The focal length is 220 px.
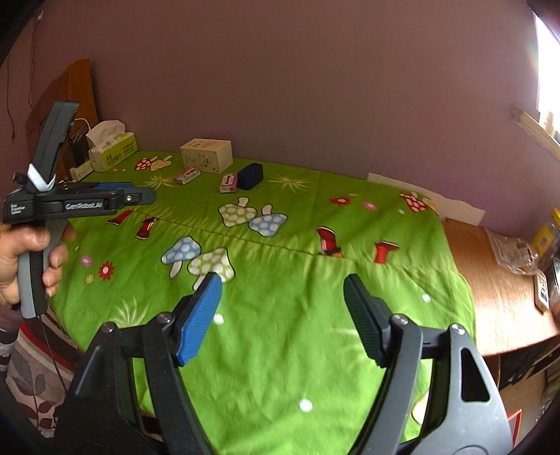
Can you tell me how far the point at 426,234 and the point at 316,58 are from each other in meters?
0.33

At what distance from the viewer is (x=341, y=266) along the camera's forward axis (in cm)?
23.2

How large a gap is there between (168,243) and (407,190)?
0.42m

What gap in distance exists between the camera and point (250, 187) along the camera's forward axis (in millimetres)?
354

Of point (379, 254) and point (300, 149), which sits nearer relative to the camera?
point (379, 254)

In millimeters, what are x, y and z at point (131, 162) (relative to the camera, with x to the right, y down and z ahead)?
(-398, -145, 451)

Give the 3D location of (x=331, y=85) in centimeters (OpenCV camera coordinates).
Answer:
(8.1, -22.3, 30.6)

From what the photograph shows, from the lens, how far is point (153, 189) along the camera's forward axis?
202 mm

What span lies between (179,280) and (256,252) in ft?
0.31

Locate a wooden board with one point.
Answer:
(74, 91)

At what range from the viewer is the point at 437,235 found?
0.27 m

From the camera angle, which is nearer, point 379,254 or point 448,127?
point 379,254

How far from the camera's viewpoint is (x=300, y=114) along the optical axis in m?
0.35

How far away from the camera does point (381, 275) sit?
218 mm

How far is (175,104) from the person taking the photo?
1.318 ft

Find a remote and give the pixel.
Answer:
(541,291)

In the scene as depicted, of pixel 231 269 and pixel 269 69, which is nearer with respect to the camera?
pixel 231 269

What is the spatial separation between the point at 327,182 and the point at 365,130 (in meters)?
0.12

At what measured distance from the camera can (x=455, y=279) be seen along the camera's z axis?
7.75 inches
